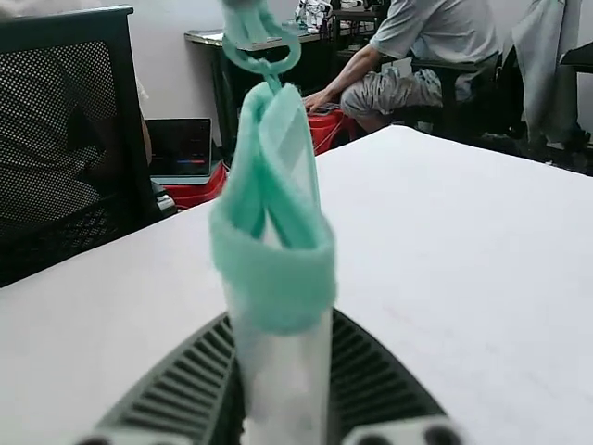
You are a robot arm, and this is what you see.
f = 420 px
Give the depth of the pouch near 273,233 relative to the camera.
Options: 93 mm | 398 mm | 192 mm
93 mm
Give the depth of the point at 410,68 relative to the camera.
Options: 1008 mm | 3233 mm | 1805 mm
1805 mm
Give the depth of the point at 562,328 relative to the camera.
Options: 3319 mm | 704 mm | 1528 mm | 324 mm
324 mm
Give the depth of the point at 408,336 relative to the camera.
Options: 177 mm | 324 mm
324 mm
